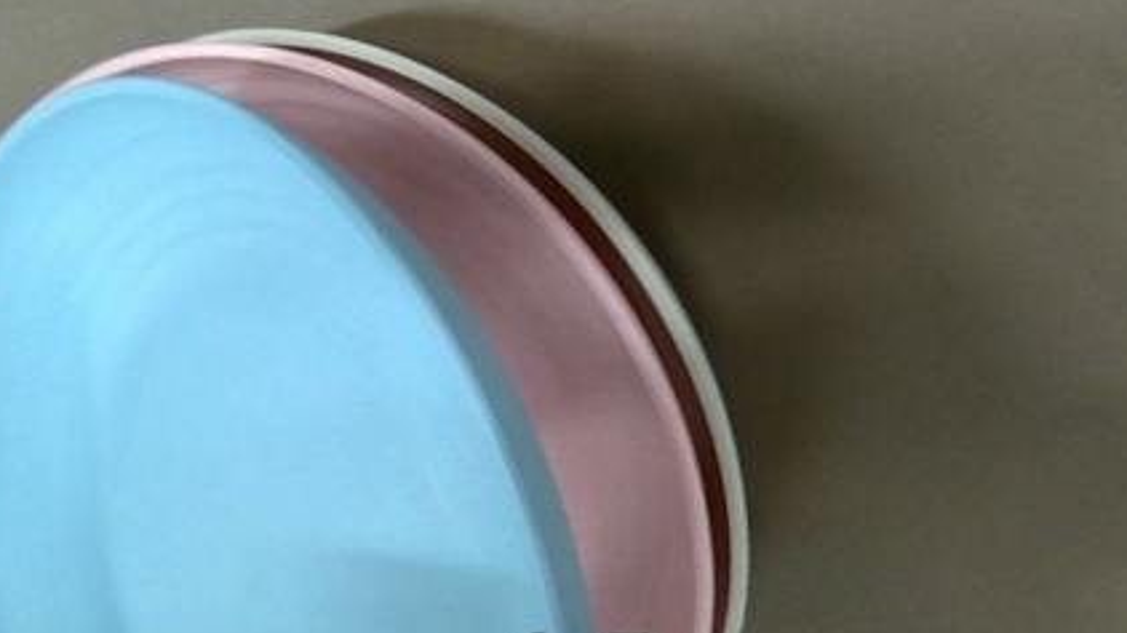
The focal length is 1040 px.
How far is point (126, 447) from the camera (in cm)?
22.1
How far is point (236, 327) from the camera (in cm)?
19.9
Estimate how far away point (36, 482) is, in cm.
22.7
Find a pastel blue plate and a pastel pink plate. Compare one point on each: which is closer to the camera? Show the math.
Pastel blue plate: pixel (239, 532), depth ≈ 21.3 cm
Pastel pink plate: pixel (578, 311), depth ≈ 18.7 cm
Compare the depths: 18.7 < 21.3
Closer: pastel pink plate
